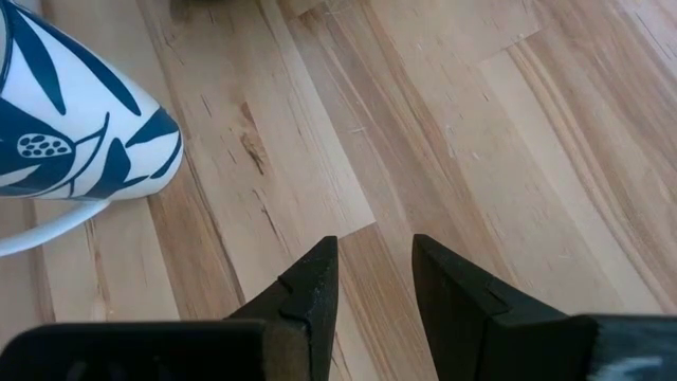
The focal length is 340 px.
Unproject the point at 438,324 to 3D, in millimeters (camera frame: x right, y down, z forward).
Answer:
(23, 32, 82)

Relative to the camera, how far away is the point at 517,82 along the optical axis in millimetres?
185

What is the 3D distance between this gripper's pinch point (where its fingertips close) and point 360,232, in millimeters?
81

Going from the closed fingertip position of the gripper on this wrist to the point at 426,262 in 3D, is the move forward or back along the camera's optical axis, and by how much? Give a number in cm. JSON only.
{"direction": "back", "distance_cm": 2.2}

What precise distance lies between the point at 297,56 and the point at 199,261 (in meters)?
0.142

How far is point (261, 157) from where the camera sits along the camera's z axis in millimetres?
211

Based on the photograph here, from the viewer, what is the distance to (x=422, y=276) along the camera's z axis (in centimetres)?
9.2

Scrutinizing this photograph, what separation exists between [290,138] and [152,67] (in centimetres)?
12.3

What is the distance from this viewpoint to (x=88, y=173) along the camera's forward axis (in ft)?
0.532

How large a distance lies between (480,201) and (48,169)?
202 millimetres

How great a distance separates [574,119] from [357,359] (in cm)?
16.8

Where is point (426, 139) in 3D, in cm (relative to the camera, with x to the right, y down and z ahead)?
(4.6, -2.9, 19.0)

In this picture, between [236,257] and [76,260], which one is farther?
[76,260]

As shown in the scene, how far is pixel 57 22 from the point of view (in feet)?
0.897

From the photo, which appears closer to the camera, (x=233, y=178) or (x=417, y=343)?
(x=417, y=343)

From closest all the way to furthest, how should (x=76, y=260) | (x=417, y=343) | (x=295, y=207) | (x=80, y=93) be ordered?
(x=80, y=93) < (x=417, y=343) < (x=295, y=207) < (x=76, y=260)

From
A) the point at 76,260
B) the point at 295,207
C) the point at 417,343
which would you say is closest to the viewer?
the point at 417,343

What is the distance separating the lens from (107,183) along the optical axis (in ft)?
0.581

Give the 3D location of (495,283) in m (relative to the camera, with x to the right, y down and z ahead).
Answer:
(0.032, 0.020, 0.073)

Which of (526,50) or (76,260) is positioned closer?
(526,50)

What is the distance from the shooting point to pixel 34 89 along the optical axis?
0.129 metres

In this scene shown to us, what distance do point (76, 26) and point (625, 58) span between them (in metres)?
0.373

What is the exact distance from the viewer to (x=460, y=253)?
0.176 metres

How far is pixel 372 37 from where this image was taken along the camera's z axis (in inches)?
8.22

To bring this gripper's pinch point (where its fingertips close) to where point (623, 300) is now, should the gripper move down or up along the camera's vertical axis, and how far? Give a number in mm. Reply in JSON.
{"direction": "down", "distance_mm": 32}

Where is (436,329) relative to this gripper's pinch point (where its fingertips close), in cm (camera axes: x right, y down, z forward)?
(1.2, 1.5, -2.5)

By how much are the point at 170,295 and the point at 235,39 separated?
0.171 metres
